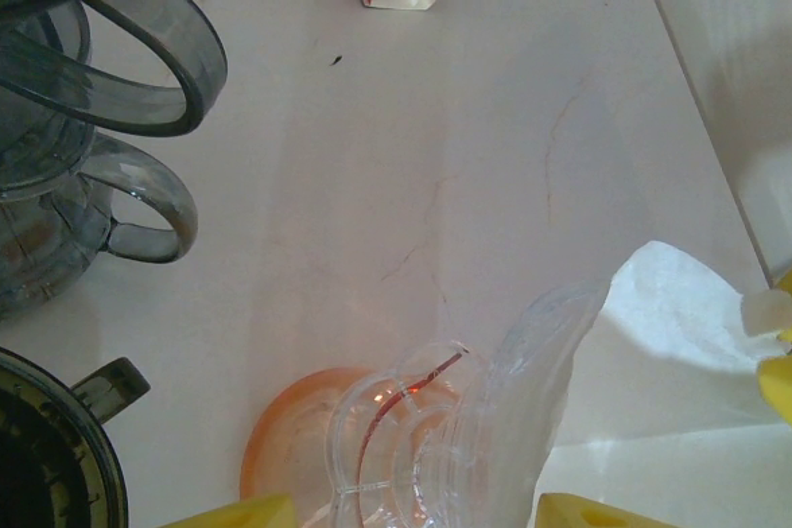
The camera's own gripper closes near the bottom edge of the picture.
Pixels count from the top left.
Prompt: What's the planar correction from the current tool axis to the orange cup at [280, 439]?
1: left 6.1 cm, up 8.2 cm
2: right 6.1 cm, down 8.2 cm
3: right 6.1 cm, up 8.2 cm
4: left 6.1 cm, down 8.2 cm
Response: 4: left 6.1 cm, down 8.2 cm

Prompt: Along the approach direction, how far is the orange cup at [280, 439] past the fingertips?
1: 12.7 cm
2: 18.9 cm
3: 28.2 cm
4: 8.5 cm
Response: 1: 12.7 cm

